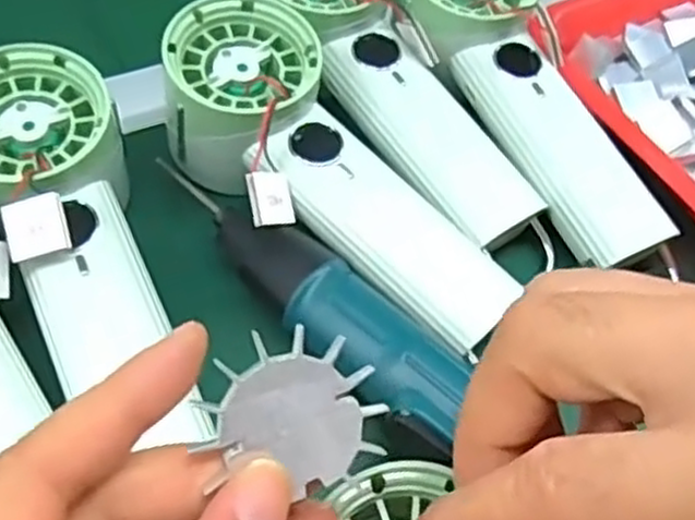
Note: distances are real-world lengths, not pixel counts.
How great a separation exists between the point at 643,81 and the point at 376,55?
0.128 m

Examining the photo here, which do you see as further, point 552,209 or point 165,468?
point 552,209

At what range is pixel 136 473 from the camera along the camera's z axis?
6.95 inches

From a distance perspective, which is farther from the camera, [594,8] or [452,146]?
[594,8]

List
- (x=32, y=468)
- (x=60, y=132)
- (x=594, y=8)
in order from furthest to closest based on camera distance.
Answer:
(x=594, y=8)
(x=60, y=132)
(x=32, y=468)

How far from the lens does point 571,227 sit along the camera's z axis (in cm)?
32.9

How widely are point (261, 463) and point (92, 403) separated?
38mm

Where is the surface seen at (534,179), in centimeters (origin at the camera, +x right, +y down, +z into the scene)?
(7.9, -3.4, 33.8)

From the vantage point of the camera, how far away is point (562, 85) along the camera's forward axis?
354 mm

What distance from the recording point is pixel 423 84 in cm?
34.9

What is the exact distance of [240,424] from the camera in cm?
17.8

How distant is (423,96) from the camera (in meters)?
0.346

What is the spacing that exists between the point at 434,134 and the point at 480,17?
0.187 feet

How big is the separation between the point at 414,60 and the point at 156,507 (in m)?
0.238

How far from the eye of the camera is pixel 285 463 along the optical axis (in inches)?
7.14

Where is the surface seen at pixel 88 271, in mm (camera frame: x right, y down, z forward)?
(-92, 4, 284)

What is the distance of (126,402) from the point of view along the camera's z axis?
17.1 cm

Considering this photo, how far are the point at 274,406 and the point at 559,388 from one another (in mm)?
63

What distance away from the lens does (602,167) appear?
33.7cm

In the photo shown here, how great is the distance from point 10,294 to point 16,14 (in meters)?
1.166

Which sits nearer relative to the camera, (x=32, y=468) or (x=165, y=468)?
(x=32, y=468)

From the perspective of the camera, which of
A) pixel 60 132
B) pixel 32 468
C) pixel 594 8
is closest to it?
pixel 32 468

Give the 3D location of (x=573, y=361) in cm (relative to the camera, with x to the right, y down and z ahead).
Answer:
(4.9, 2.2, 17.7)
